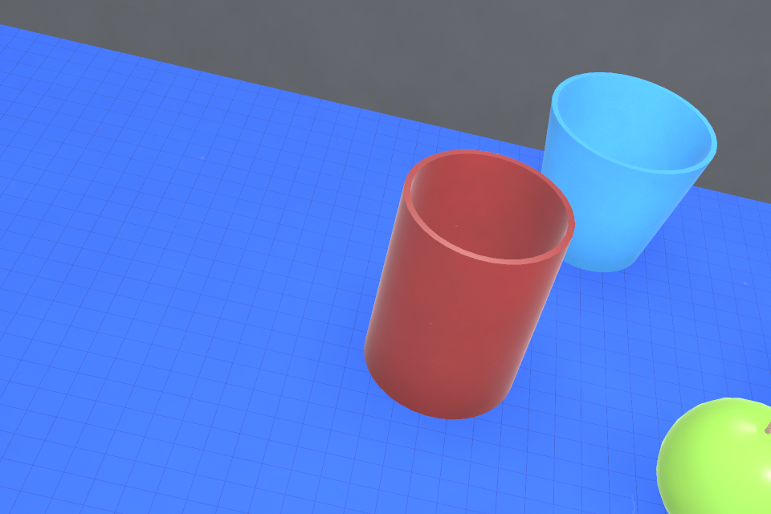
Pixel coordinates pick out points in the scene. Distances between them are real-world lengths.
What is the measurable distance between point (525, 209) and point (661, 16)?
1.253 feet

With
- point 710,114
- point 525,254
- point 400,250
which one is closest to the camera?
point 400,250

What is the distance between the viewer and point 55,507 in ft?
1.356

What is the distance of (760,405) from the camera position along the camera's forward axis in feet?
1.451

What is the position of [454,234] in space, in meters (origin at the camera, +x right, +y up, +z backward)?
(0.033, 0.011, -0.501)

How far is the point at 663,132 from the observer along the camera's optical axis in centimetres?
58.5

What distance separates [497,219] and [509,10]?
362mm

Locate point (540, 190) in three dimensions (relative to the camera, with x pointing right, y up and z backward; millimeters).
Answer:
(69, 30, -467)

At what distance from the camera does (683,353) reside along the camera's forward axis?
0.545m

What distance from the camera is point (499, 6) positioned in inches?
31.71

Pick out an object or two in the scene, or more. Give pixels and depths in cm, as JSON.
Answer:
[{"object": "mug", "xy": [456, 297], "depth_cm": 43.2}]

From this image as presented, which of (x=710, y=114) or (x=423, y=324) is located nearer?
(x=423, y=324)

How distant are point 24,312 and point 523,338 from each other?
0.231 metres

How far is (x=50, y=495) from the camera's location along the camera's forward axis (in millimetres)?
417

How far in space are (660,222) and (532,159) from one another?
0.372ft

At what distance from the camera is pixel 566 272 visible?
1.888 ft

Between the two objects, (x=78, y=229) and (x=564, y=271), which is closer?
(x=78, y=229)

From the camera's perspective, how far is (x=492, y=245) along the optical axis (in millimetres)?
501
